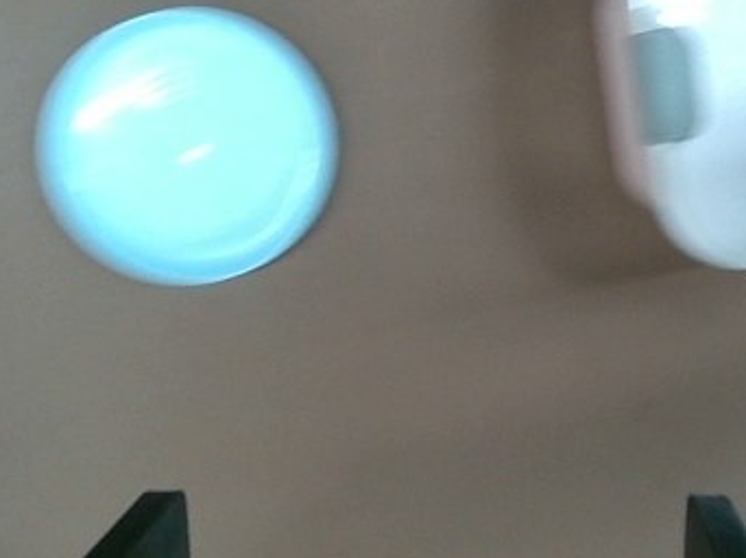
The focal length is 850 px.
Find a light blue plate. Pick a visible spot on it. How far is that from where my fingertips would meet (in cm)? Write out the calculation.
Where the fingertips would meet: pixel (435, 542), depth ≈ 16.4 cm
Light blue plate: pixel (188, 125), depth ≈ 58.1 cm
Forward = object depth - fingertip depth = 58.1 - 16.4 = 41.7 cm
Right of the fingertips ≈ -19.6 cm
Down from the fingertips ≈ -13.0 cm
Total distance = √(forward² + right² + down²) = √(41.7² + (-19.6)² + (-13.0)²) = 47.9 cm
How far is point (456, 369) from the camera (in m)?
0.65
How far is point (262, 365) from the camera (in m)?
0.62
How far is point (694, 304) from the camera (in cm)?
67.8
